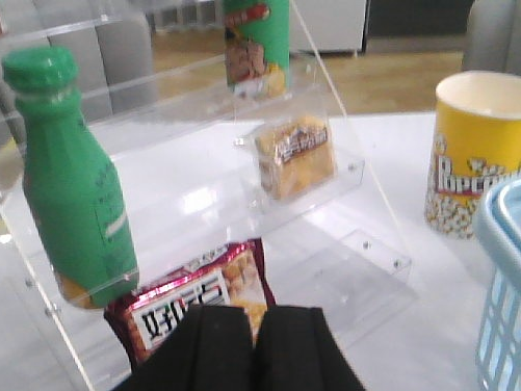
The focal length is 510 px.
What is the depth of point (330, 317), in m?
0.538
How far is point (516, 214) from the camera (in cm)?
40.0
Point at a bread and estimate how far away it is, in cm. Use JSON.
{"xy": [296, 154], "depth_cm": 49.1}
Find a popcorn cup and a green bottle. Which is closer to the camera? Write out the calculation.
Popcorn cup: pixel (485, 146), depth ≈ 53.8 cm
Green bottle: pixel (70, 188), depth ≈ 34.5 cm
Compare the depths: 34.5 < 53.8
Closer: green bottle
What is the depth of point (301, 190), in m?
0.519
